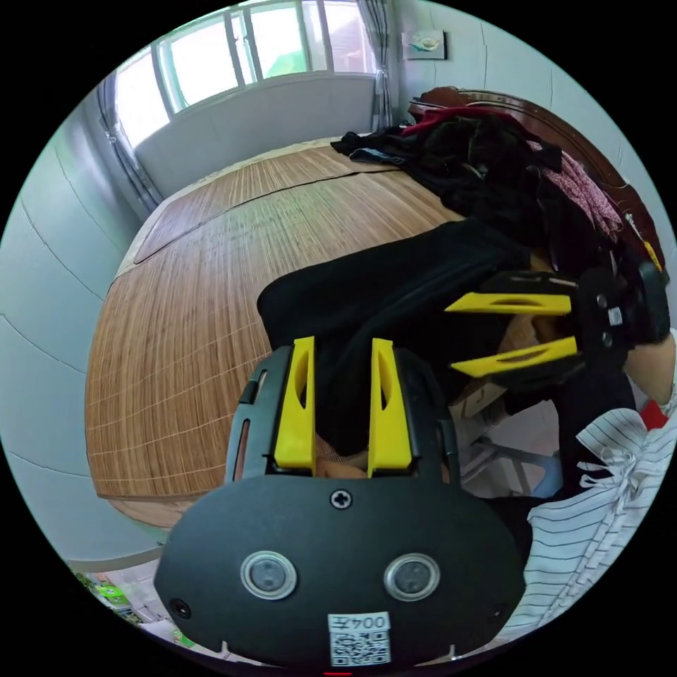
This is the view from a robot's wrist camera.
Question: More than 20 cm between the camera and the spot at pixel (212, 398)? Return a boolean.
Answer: True

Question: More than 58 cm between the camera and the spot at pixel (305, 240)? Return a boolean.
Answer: False

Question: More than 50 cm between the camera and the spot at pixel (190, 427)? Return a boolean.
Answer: False

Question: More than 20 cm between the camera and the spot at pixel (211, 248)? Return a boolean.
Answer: True

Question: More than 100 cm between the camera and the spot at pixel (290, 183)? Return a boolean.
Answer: False

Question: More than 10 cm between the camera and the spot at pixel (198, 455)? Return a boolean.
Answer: True

